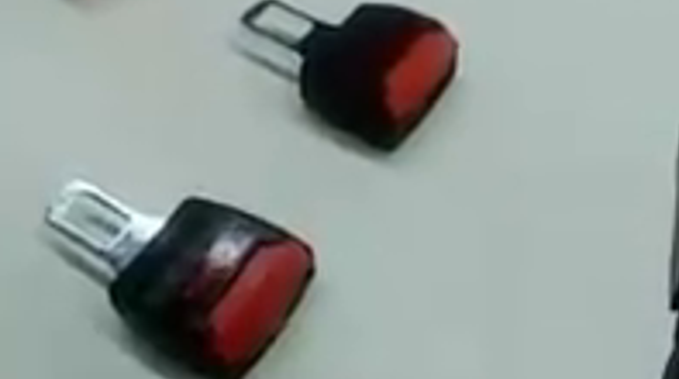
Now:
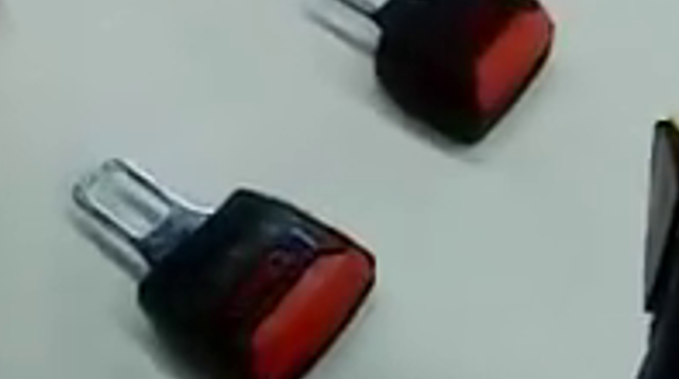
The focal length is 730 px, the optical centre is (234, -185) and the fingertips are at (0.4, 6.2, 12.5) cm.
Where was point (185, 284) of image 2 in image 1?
[147, 282]
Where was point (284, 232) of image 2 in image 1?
[230, 230]
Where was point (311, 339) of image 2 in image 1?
[264, 322]
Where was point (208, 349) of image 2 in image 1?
[171, 336]
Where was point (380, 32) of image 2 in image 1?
[302, 60]
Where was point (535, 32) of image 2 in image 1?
[441, 50]
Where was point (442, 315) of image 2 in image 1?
[381, 298]
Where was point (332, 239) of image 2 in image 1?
[273, 233]
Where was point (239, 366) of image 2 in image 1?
[199, 349]
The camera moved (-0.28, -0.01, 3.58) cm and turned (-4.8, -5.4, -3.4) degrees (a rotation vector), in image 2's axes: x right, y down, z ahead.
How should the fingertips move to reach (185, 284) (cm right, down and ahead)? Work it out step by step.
Match in image 1: (147, 282)
Lens distortion: large, but it mostly cancels out here
Corrected for the turn = (147, 282) rotated by (4.8, 5.4, 3.4) degrees = (194, 193)
Shift in y = 193 - 284 = -91 px
Pixels from centre = 193 - (-185) = 378 px
Depth = (focal length · move down - pixels from centre · move ahead) / shift = (730 · (-0.01) - 378 · 3.58) / (-91) = (-7.3 - 1353.24) / (-91) = -1360.54 / (-91) = 15.0 cm
Right of the camera ≈ -1.2 cm
Down from the camera ≈ 11.4 cm
Offset = (right, down, depth) - fingertips = (-1.2, 11.4, 15.0) - (0.4, 6.2, 12.5) = (-1.6, 5.2, 2.5) cm
Between the fingers? no
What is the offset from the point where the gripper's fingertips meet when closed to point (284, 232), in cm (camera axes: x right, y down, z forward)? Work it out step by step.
Match in image 1: (230, 230)
Lens distortion: large, but it mostly cancels out here
Corrected for the turn = (230, 230) rotated by (4.8, 5.4, 3.4) degrees = (276, 155)
Shift in y = 155 - 232 = -77 px
Pixels from centre = 155 - (-185) = 340 px
Depth = (focal length · move down - pixels from centre · move ahead) / shift = (730 · (-0.01) - 340 · 3.58) / (-77) = (-7.3 - 1217.2) / (-77) = -1224.5 / (-77) = 15.9 cm
Right of the camera ≈ 1.2 cm
Down from the camera ≈ 10.3 cm
Offset = (right, down, depth) - fingertips = (1.2, 10.3, 15.9) - (0.4, 6.2, 12.5) = (0.8, 4.1, 3.4) cm
Between the fingers? no
